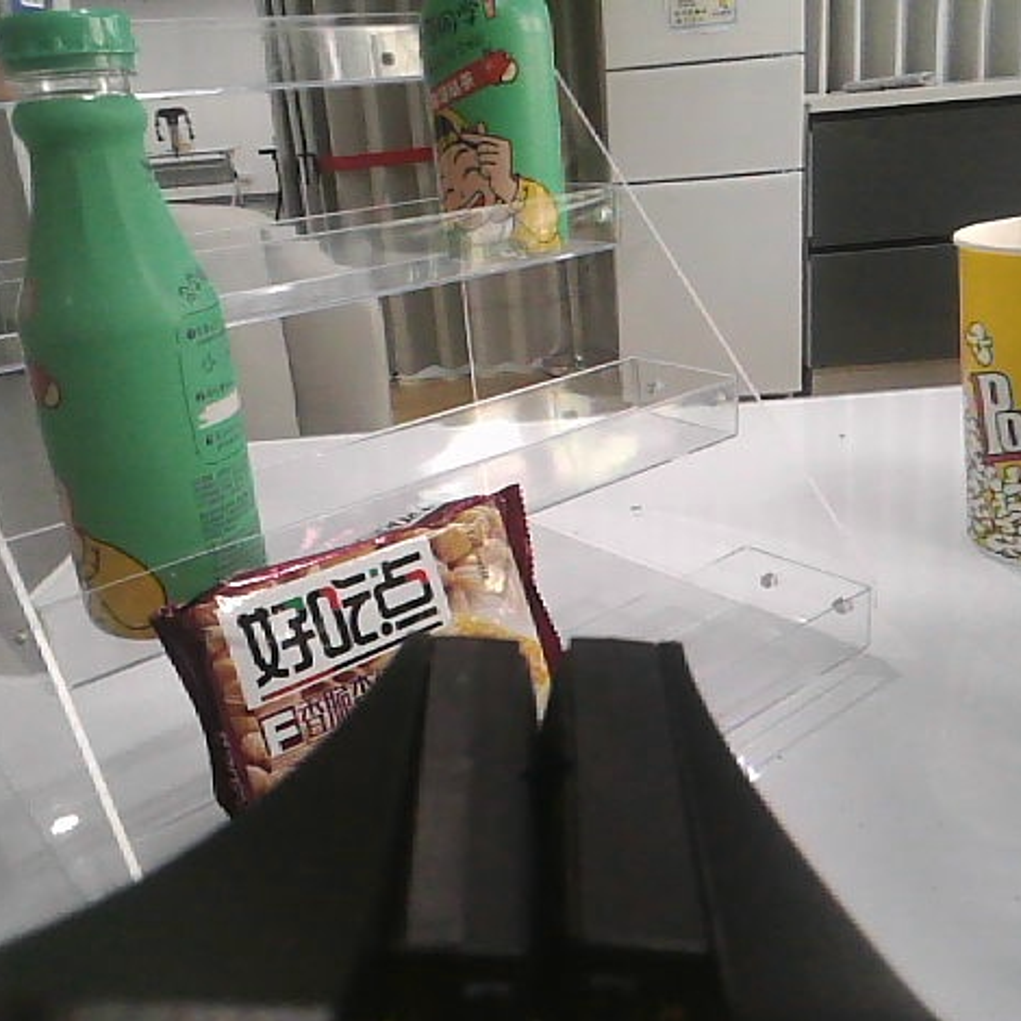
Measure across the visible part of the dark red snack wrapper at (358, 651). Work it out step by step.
Real size ~ 13.0 cm
Endpoints: (194, 707), (537, 591)
Size in pixels = sqrt((537 - 194)**2 + (707 - 591)**2) = 362 px
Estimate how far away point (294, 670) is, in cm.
34.3
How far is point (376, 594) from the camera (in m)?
0.36
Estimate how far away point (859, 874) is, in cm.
37.8
